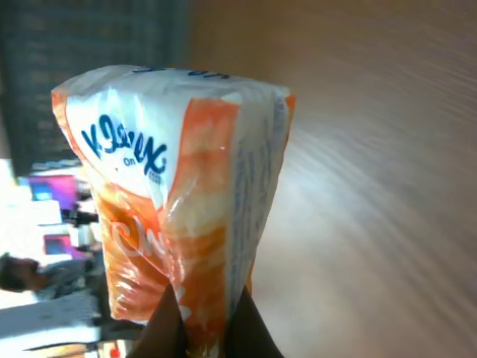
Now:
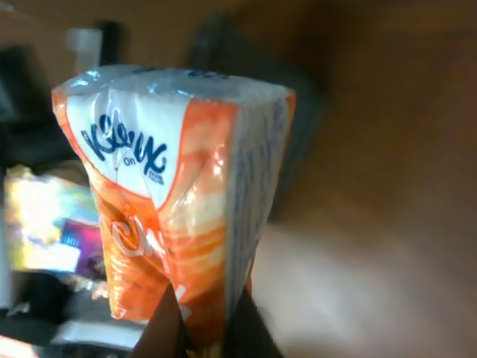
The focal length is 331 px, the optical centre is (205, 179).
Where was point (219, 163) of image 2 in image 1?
moved
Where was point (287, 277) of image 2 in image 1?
hidden
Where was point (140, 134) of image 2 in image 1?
moved
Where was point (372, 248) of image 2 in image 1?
hidden
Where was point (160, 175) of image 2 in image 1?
moved
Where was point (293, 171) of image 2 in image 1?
hidden
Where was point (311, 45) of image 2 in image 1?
out of view
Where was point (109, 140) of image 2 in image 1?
moved
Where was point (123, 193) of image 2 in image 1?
moved
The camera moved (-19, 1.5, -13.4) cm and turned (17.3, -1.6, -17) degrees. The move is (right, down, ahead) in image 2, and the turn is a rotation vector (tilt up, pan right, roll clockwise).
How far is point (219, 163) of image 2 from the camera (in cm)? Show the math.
Match in image 1: it moved, so can't triangulate
Depth ≈ 6.5 cm
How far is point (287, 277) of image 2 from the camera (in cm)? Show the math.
Match in image 1: hidden, so can't triangulate
Depth ≈ 62.2 cm
